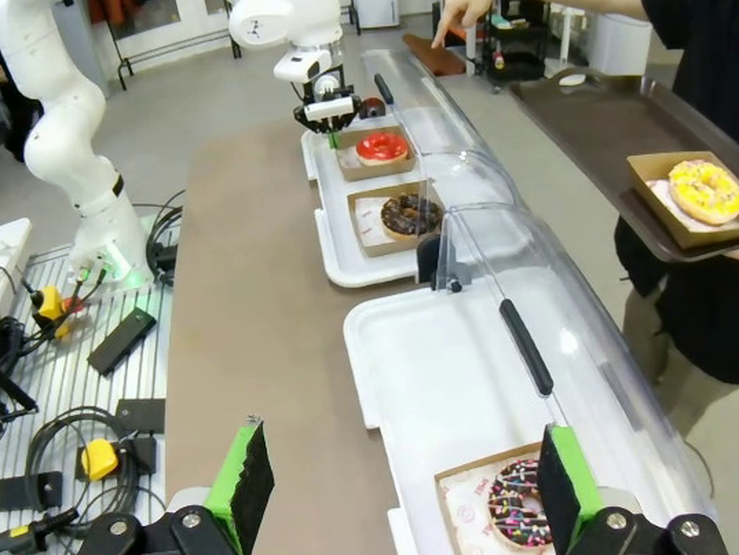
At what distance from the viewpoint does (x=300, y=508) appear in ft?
1.639

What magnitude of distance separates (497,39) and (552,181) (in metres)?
1.064

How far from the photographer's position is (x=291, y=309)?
695mm

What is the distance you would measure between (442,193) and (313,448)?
0.333 m

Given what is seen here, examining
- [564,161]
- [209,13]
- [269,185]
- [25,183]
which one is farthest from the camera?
[209,13]

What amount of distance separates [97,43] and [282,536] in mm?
4474

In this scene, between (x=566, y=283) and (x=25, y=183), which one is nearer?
(x=566, y=283)

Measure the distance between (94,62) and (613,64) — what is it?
381.9 centimetres

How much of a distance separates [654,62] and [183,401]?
4.173 m

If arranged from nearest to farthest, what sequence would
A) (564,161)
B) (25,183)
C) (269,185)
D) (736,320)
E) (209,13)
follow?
(736,320) < (269,185) < (564,161) < (25,183) < (209,13)

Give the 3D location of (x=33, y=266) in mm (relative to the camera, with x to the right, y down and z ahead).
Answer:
(-831, -34, 1045)

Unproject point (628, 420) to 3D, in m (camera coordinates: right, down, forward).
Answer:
(0.299, 0.164, 0.509)

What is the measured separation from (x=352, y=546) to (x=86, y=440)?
527 mm

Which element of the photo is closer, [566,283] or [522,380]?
[522,380]

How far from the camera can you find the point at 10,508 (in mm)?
621

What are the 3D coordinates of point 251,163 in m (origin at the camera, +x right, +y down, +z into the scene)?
(-0.238, -0.230, 0.969)

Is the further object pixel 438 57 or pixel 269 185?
pixel 438 57

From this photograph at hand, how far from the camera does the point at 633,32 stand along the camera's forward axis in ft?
8.491

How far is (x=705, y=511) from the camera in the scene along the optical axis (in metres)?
0.401

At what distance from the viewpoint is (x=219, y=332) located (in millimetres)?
680

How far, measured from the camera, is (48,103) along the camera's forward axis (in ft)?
2.306

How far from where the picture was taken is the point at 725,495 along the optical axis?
3.901ft

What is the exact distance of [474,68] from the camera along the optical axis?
10.101 feet
